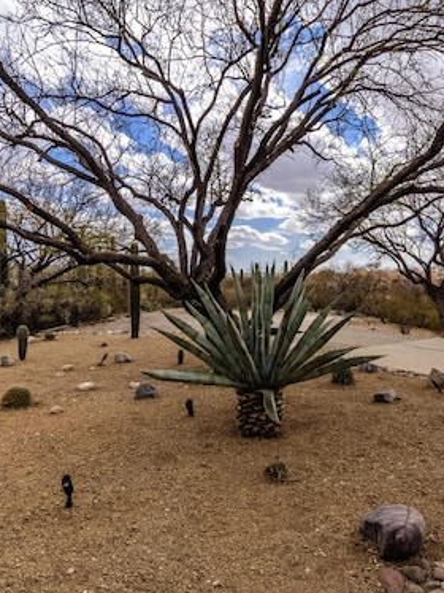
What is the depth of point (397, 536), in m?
1.892
